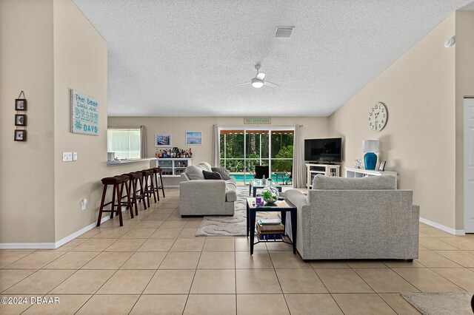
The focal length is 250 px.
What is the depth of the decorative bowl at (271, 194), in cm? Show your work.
Edge pixels: (270, 186), (270, 204)
Physical size ~ 22.1 cm
Apparent size = 204 - 186 = 18 px
Distance = focal length * physical size / apparent size = 250 * 22.1 / 18 = 306.9 cm
